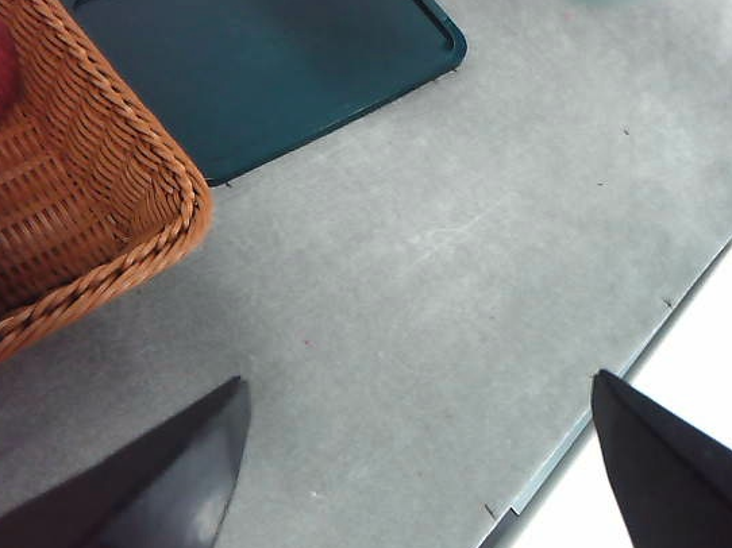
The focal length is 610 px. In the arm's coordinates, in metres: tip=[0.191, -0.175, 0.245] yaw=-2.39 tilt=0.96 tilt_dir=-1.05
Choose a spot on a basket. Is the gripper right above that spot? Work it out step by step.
Basket: pixel (62, 189)
Going straight down, the gripper lands at: (284, 535)
Offset right in the picture ≈ -0.140 m
Offset up in the picture ≈ 0.161 m
Picture right, in the arm's axes = (cos(yaw), sin(yaw)) = (cos(-2.39), sin(-2.39)) = (-0.731, -0.683)
Picture up, in the arm's axes = (-sin(yaw), cos(yaw)) = (0.683, -0.731)
Move = offset right * picture right + offset up * picture up = -0.140 * (-0.731, -0.683) + 0.161 * (0.683, -0.731) = (0.212, -0.022) m
Target = tip + move = (0.191, -0.175) + (0.212, -0.022) = (0.403, -0.197) m
Distance to move = sqrt(0.212^2 + (-0.022)^2) = 0.213 m
Lined up (within 0.02 m)? 0.213 >= 0.02, so no
